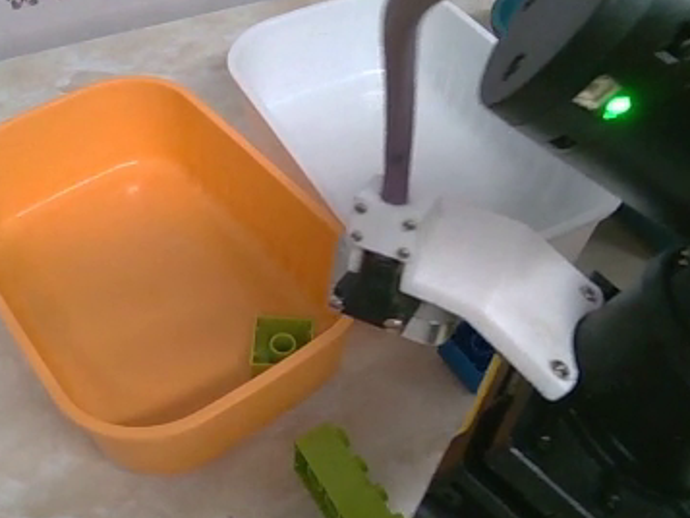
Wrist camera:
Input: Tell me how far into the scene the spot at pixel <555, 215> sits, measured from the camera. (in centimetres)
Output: 47.4
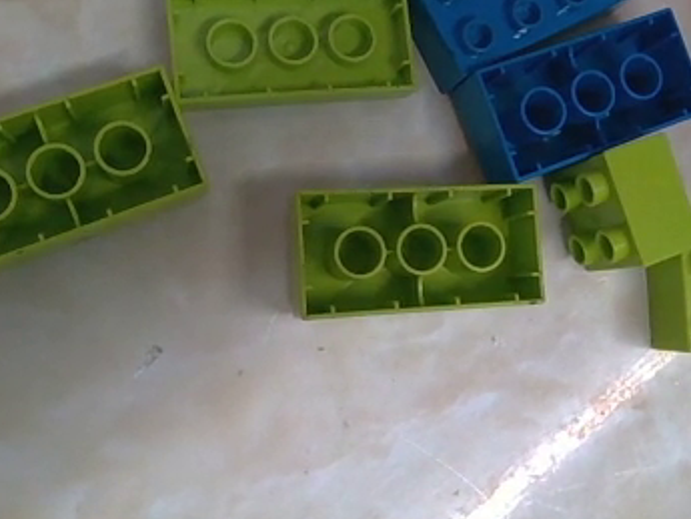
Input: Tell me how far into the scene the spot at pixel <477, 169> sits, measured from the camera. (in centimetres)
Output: 22.4
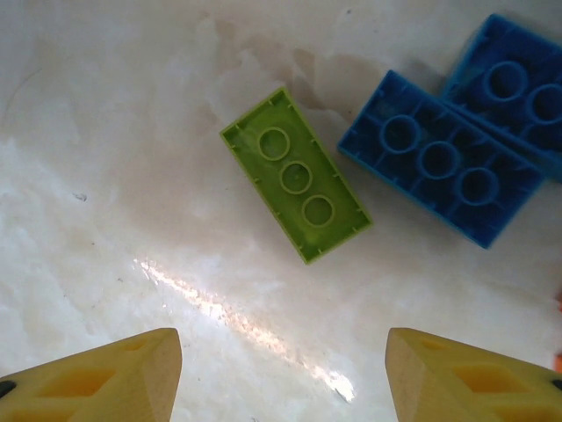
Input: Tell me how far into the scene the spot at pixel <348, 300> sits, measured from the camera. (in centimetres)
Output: 15.1
